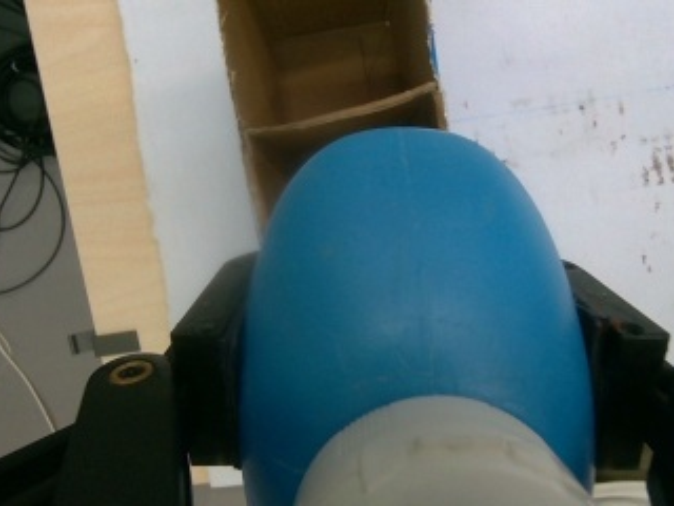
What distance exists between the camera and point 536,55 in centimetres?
37.4

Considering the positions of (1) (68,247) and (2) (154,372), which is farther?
(1) (68,247)

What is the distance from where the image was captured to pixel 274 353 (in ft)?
0.240

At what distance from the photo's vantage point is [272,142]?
24.6 centimetres

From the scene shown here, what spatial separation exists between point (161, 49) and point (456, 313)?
0.419 metres

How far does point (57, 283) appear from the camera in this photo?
3.756ft

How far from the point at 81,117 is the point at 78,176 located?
0.054 metres

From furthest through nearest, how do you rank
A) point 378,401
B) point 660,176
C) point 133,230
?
1. point 133,230
2. point 660,176
3. point 378,401

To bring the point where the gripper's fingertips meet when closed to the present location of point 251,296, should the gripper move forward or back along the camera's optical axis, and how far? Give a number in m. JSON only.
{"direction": "back", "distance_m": 0.028}

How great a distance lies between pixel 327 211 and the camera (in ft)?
0.267

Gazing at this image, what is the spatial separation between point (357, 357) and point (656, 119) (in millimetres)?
424

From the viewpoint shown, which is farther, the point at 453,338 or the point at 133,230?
the point at 133,230

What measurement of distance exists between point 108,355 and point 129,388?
441mm

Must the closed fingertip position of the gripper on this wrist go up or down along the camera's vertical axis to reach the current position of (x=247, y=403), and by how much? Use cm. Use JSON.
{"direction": "down", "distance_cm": 1.8}

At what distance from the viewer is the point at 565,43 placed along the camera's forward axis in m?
0.371

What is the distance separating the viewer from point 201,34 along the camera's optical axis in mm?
397

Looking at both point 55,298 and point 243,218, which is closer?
point 243,218

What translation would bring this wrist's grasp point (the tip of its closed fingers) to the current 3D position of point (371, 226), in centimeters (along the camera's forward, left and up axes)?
(-3.5, 0.8, 1.1)

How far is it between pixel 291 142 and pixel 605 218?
0.952ft

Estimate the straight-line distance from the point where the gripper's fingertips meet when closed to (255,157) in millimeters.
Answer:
149

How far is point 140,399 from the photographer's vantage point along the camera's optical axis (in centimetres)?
6.5

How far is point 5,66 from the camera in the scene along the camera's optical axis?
105.2cm

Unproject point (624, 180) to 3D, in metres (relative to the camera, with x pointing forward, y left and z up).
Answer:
(0.380, -0.246, 0.062)

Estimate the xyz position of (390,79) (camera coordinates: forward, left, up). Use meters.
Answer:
(0.378, -0.045, 0.145)

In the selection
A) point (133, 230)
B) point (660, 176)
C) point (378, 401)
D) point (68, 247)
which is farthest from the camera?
point (68, 247)

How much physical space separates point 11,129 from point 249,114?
1.113m

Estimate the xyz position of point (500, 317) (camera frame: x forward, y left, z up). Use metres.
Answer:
(0.069, -0.025, -0.010)
